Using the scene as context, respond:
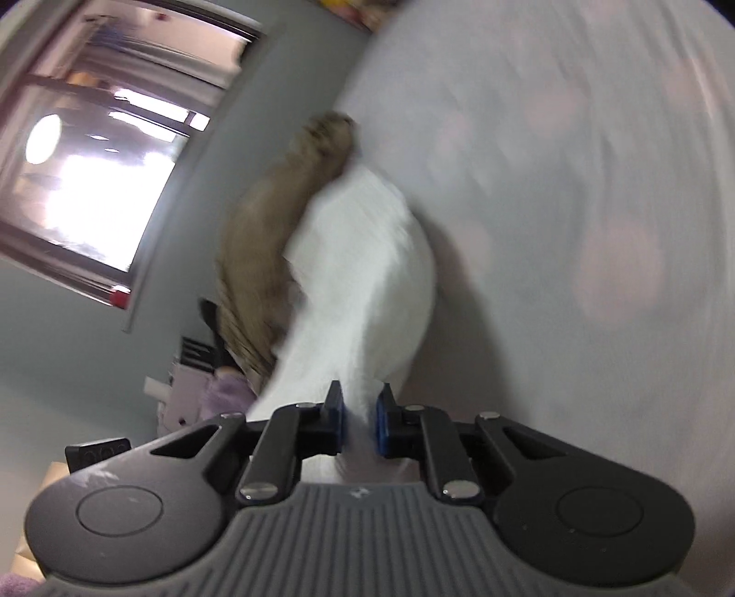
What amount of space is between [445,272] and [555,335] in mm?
130

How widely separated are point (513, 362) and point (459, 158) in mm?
232

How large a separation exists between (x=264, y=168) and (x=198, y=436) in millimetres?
1674

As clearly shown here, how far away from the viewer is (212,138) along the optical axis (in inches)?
54.98

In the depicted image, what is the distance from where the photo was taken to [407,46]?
61.8 cm

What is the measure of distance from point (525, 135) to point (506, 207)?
0.254ft

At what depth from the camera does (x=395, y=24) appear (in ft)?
2.641

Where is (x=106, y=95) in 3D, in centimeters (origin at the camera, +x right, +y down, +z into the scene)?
(-147.6, -122.1, 125.1)

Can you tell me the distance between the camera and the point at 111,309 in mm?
1353

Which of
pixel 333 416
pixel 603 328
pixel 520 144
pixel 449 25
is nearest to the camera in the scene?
pixel 333 416

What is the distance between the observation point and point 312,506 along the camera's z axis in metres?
0.050

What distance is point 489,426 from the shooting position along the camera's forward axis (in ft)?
0.267

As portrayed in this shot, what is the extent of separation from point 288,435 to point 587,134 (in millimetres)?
284

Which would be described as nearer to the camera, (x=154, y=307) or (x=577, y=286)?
(x=577, y=286)

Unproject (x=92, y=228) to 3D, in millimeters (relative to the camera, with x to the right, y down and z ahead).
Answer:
(-1437, -431, 1361)

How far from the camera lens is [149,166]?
4.727 feet

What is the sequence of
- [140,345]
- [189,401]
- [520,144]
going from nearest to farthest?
1. [520,144]
2. [189,401]
3. [140,345]

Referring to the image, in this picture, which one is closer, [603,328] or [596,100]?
[603,328]

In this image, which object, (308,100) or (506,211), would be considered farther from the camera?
(308,100)

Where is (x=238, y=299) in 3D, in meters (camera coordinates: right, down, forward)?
(-0.227, -0.018, 0.590)

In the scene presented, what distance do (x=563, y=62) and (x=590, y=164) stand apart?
0.497 feet

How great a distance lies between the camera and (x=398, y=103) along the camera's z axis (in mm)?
528

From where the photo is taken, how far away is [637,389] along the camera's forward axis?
0.136 m
